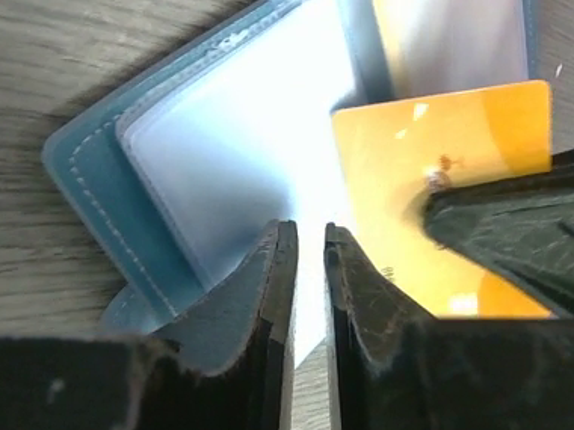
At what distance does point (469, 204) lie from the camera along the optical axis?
15.1 centimetres

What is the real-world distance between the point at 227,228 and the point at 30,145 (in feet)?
0.154

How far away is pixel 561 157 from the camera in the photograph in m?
0.156

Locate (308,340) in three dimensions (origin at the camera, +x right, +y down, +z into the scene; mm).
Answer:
(7, 37, 181)

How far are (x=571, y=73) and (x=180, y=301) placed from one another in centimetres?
19.1

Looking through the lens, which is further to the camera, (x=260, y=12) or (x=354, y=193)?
(x=354, y=193)

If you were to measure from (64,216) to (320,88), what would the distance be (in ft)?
0.210

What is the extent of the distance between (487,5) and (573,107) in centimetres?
11.0

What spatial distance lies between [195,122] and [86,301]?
0.045m

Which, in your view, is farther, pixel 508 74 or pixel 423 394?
pixel 508 74

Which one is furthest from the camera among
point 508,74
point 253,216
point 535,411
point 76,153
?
point 508,74

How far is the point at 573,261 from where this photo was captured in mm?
156

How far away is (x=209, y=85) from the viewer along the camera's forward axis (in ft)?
0.403

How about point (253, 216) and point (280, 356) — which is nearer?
point (280, 356)

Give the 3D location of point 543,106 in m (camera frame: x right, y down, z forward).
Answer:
(0.063, -0.027, 0.141)

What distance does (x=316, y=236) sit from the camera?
0.161 m

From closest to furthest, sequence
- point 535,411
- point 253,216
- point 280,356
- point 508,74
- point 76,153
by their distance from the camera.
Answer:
point 535,411
point 280,356
point 76,153
point 253,216
point 508,74

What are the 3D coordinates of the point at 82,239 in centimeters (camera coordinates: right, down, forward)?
(-4.2, 0.5, 12.6)

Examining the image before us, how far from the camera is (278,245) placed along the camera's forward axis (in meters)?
0.124

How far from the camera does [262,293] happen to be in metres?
0.097

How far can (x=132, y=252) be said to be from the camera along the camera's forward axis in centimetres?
12.9

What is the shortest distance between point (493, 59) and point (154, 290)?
120 millimetres

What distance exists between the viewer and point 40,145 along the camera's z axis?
0.372ft
